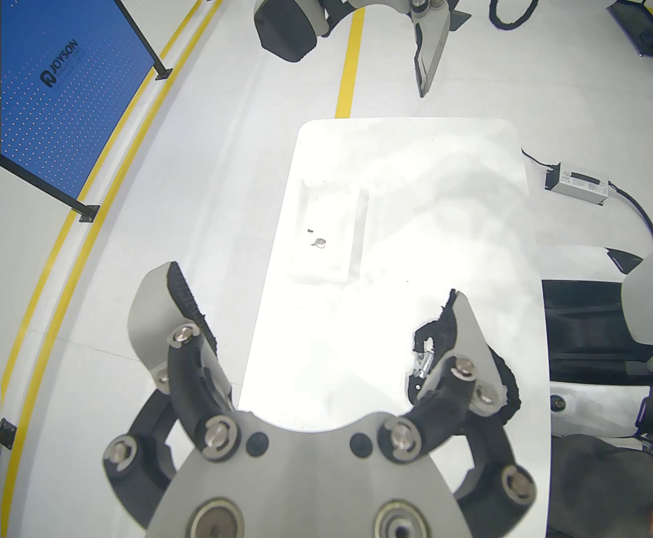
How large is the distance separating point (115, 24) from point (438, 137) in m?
2.579

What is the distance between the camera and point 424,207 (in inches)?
22.97

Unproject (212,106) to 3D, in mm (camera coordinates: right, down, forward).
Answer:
(-775, -1299, 1848)

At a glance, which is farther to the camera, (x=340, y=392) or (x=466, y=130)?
(x=466, y=130)

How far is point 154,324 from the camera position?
8.9 centimetres

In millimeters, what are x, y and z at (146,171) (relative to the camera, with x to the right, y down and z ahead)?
(-1217, -746, 1736)

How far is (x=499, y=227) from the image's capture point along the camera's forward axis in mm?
534

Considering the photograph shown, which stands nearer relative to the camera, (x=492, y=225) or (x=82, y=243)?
(x=492, y=225)

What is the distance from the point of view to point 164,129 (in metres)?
1.870

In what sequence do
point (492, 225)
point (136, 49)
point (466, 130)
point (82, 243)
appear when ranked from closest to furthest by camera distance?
1. point (492, 225)
2. point (466, 130)
3. point (82, 243)
4. point (136, 49)

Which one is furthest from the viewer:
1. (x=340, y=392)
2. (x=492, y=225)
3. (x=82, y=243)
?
(x=82, y=243)

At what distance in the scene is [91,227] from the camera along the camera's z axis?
5.442ft

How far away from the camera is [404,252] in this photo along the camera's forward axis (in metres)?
0.556

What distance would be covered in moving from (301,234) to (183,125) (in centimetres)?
189.7

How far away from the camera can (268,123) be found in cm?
165.8

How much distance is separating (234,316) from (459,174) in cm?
109.0

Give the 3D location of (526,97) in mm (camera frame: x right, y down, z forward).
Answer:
(1334, -1094, 1394)

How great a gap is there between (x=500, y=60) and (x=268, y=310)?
229.3 centimetres

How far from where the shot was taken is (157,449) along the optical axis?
0.230 feet

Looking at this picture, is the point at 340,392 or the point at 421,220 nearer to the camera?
the point at 340,392

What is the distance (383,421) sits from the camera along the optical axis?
0.205ft

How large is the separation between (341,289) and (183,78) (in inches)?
104.18

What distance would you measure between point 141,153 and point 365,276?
2134 mm
